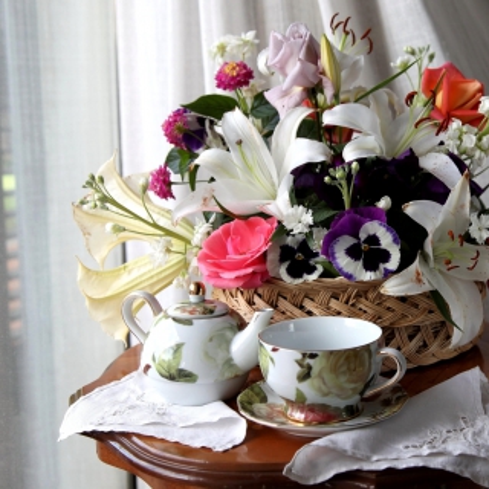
The porcelain teacup width (centimeters)? -> ~13 cm
Could you work out the distance between the flower arrangement at x=349, y=190 and the wicker basket at x=356, y=303 (centimeters)? -> ~11 cm
Whats the length of the wicker basket
(in centimeters) -> ~27 cm
What's the physical length of the porcelain saucer (centimeters)? -> ~15 cm
